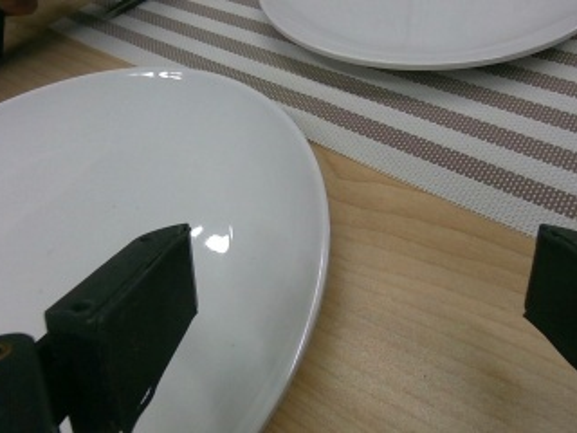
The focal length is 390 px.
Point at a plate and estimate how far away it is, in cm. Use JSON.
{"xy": [383, 33], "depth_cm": 21.7}
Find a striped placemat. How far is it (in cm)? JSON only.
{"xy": [558, 138], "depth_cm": 16.7}
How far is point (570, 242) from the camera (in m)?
0.079
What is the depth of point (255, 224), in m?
0.148
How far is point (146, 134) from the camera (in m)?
0.184
